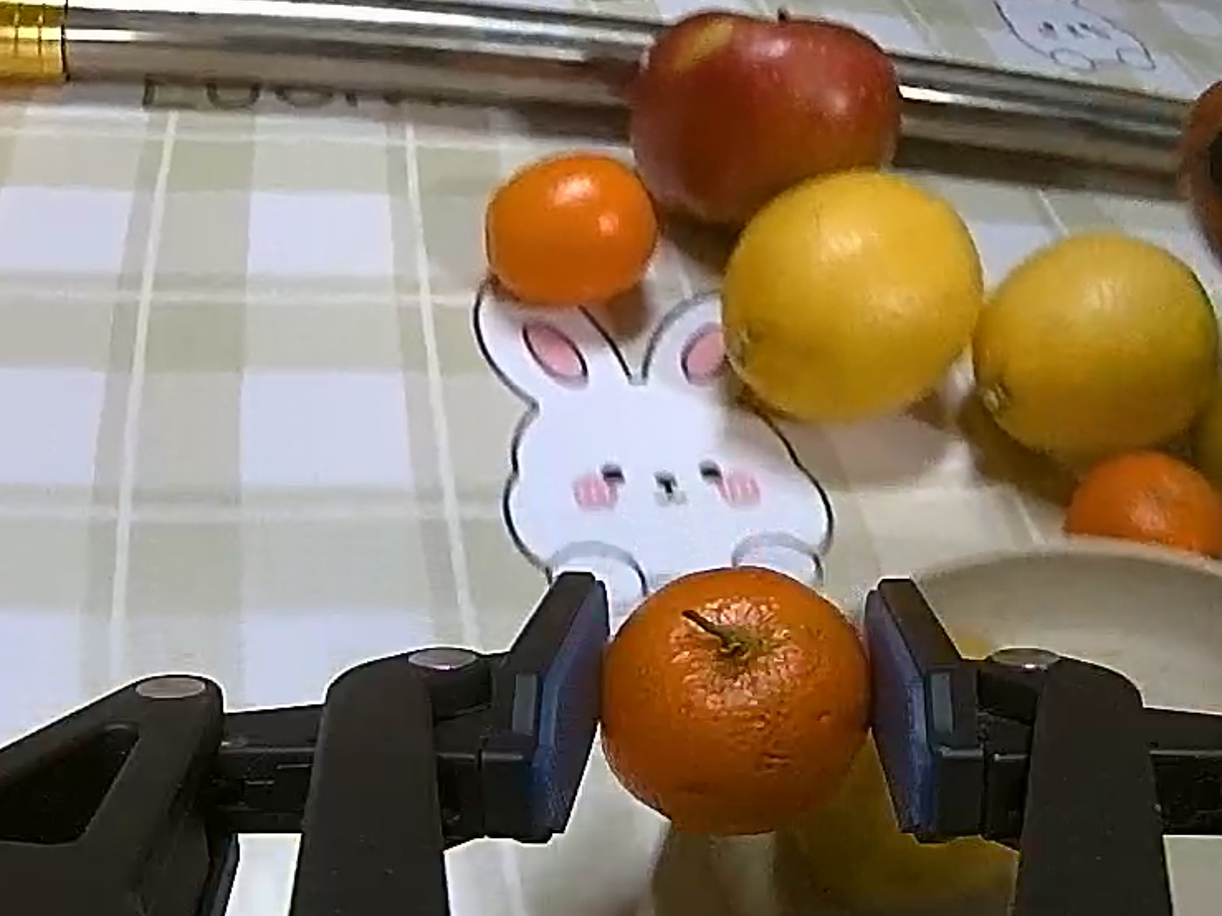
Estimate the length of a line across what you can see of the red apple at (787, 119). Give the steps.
Physical span ≈ 6.6 cm
Endpoints: (632, 119), (898, 119)
Apparent span = 898 − 632 = 266 px
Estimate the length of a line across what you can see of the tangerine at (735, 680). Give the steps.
Physical span ≈ 3.1 cm
Endpoints: (735, 567), (735, 834)
Apparent span = 834 − 567 = 267 px
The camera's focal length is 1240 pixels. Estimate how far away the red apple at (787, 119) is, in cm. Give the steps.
Depth = focal length × physical span / apparent span = 1240 × 6.6 / 266 = 30.8 cm
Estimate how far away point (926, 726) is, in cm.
10.7
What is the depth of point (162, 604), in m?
0.206
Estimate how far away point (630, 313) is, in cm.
29.8
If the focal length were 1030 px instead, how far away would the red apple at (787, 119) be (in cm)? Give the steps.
Depth = focal length × physical span / apparent span = 1030 × 6.6 / 266 = 25.6 cm
